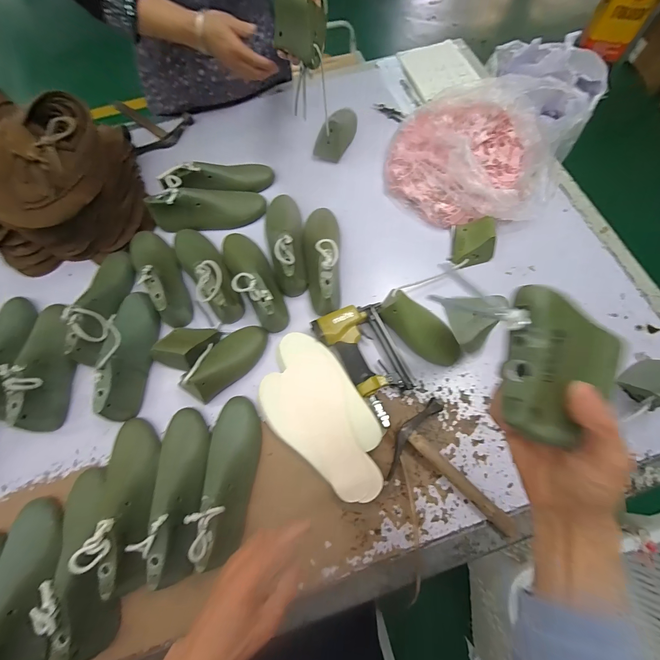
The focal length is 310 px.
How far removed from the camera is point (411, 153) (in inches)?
27.91

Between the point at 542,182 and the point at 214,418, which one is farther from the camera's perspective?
the point at 542,182

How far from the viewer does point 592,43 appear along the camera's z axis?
1.802 metres

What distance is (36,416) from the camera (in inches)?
21.24

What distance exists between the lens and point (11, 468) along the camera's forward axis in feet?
1.814

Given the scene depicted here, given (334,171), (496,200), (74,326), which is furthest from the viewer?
(334,171)

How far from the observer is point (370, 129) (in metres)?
0.785

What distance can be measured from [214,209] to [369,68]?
618mm

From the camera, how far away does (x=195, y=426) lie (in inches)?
21.82

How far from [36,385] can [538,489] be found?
2.399 ft

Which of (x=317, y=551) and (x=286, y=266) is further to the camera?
(x=286, y=266)

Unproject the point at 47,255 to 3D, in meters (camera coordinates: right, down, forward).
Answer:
(-0.634, -0.167, 0.687)

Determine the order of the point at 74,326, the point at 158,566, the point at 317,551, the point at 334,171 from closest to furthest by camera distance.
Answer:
the point at 158,566 → the point at 317,551 → the point at 74,326 → the point at 334,171

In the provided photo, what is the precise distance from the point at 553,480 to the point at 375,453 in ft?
1.037

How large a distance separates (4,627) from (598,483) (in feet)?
2.396

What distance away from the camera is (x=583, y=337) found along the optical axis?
216 mm

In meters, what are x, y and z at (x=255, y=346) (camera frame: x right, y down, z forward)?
(-0.146, 0.032, 0.599)

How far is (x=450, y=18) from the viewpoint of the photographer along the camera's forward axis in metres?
1.998

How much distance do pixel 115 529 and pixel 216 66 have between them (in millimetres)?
943

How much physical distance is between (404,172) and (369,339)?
0.388m

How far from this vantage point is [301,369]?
567 millimetres

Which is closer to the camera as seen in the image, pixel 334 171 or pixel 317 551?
pixel 317 551

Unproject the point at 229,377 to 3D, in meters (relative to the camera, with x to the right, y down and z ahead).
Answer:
(-0.189, 0.090, 0.576)
